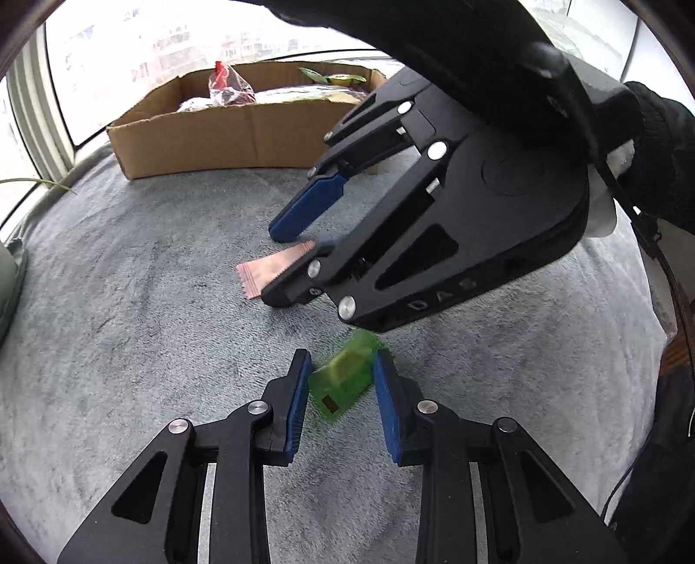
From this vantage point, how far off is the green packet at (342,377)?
0.118 m
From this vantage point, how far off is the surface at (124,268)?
0.140 m
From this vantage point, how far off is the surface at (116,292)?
0.130 m
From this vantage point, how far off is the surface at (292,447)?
0.068 m
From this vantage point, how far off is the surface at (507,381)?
0.127 m
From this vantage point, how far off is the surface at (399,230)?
0.082 m
